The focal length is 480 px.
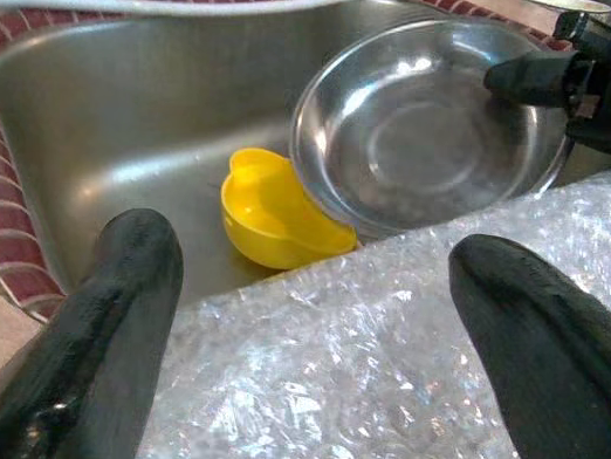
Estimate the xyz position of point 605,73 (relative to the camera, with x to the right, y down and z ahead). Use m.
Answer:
(0.157, -0.082, 0.254)

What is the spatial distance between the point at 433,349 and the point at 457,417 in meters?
0.018

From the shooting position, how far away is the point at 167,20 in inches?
15.05

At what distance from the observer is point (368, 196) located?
0.306 meters

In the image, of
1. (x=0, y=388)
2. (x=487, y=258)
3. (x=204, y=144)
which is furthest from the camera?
(x=204, y=144)

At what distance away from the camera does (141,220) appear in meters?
0.099

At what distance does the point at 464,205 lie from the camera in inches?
11.53

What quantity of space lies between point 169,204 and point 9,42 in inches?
6.64

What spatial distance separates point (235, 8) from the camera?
1.326ft

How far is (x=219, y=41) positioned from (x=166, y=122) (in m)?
0.086

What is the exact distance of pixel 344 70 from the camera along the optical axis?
334 mm

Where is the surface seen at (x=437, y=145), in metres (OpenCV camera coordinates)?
(0.087, -0.055, 0.319)

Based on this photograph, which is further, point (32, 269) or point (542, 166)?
point (542, 166)

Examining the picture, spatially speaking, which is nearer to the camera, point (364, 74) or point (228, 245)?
point (364, 74)

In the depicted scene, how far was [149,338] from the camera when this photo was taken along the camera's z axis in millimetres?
78

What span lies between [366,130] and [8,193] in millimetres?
223

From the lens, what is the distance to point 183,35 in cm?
39.5

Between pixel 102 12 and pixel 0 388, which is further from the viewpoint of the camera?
pixel 102 12

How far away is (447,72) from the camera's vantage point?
0.329 m

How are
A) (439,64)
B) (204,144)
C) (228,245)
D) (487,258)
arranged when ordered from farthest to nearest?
1. (204,144)
2. (228,245)
3. (439,64)
4. (487,258)

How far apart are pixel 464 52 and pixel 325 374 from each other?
276 mm

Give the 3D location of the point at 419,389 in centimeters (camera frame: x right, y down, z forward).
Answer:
(2.8, 4.0, 11.7)

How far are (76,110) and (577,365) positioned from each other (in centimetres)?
39.2
